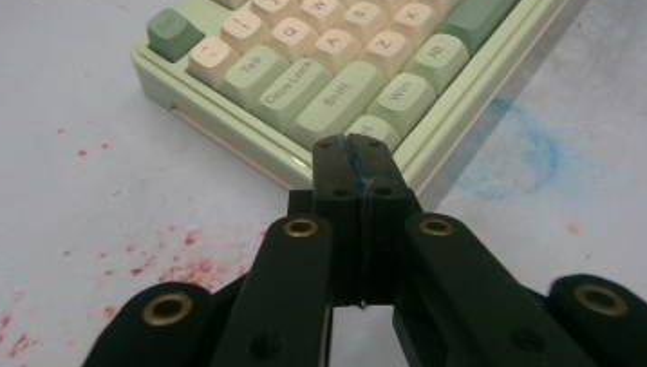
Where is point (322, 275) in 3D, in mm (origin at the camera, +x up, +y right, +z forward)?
(-15, 0, 65)

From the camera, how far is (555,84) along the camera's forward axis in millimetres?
167

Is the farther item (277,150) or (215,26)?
(215,26)

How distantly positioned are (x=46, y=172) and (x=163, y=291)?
0.554 ft

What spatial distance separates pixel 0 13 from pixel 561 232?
35.9cm

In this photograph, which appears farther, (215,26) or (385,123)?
(215,26)

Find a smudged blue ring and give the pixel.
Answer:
(521, 154)

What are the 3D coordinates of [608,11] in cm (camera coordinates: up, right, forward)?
(8.0, 13.2, 18.2)

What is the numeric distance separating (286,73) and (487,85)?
0.078m

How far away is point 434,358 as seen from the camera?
0.071 m

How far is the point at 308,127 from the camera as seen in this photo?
13.9cm

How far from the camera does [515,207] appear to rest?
144mm

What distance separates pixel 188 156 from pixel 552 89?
0.162 meters

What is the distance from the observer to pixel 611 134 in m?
0.152

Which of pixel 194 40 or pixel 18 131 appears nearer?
pixel 194 40

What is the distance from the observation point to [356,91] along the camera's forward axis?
144 mm

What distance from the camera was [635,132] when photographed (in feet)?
0.493

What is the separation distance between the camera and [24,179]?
0.628 ft
